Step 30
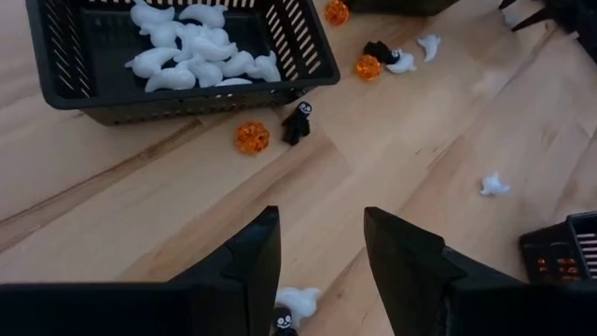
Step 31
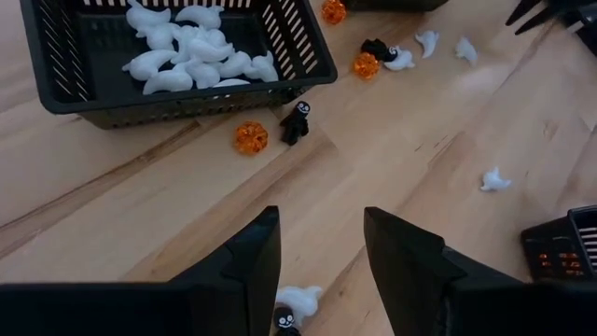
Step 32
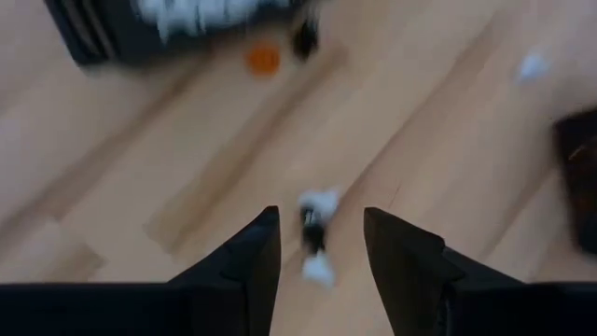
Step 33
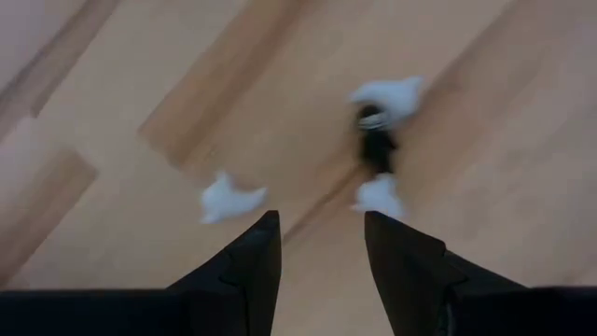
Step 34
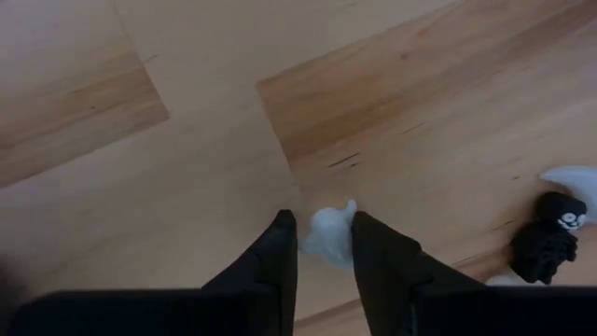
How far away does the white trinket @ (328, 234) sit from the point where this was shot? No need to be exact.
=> 10 centimetres
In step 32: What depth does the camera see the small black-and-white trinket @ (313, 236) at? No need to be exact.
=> 22 centimetres
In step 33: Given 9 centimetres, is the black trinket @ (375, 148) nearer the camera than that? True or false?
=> False
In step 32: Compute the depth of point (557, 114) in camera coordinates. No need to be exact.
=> 28 centimetres
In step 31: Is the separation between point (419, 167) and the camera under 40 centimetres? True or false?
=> True
